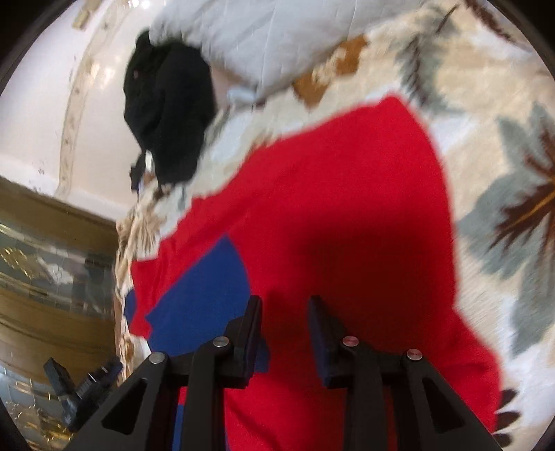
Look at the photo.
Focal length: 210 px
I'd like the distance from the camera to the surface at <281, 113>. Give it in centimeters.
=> roughly 22.1 centimeters
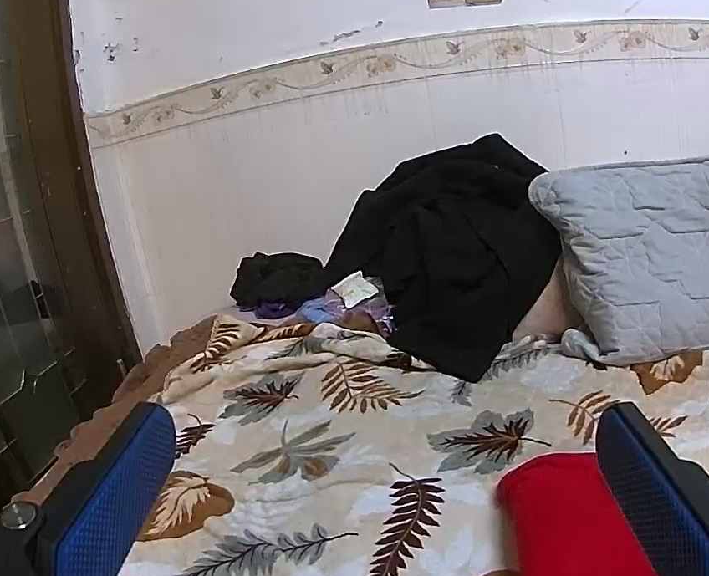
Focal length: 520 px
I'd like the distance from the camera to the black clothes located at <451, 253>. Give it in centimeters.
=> roughly 90.7 centimeters
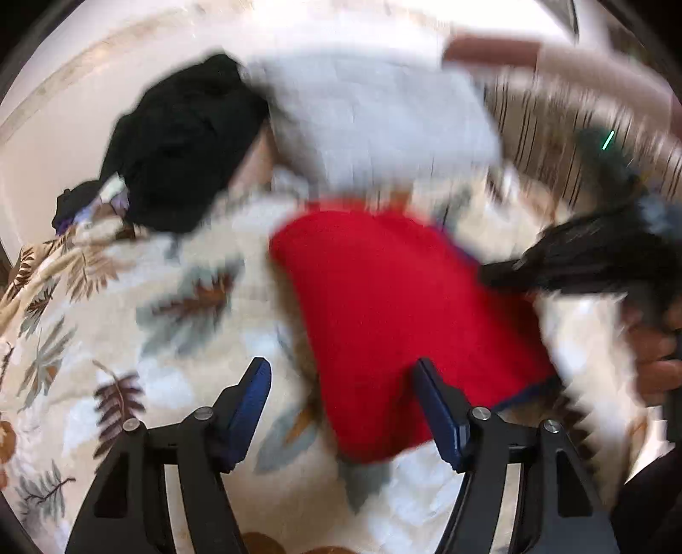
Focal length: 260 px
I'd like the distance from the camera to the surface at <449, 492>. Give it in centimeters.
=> roughly 12.6 centimeters
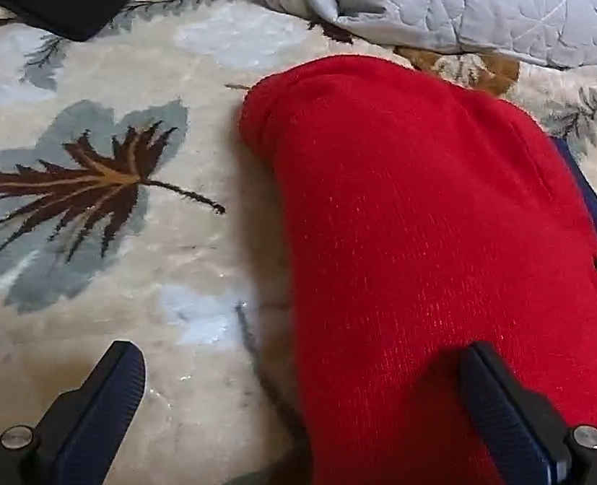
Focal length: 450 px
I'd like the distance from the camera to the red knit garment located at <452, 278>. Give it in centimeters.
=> roughly 13.3 centimeters
